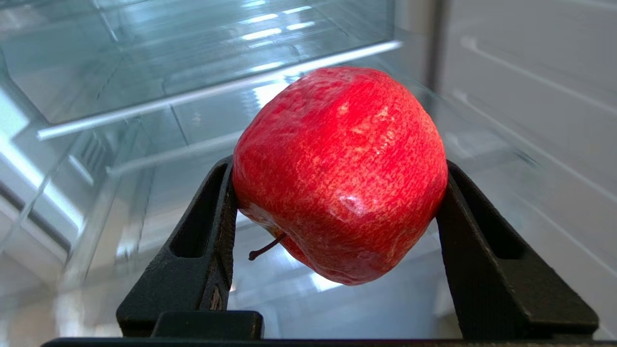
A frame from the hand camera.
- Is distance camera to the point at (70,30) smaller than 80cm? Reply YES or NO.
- YES
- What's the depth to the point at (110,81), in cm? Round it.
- Roughly 39cm from the viewpoint.
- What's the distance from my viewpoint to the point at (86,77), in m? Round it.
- Around 0.38m.
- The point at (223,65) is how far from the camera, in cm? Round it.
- 42cm from the camera.
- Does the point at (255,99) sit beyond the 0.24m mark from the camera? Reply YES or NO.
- YES
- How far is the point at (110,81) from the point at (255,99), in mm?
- Somewhere around 187mm.
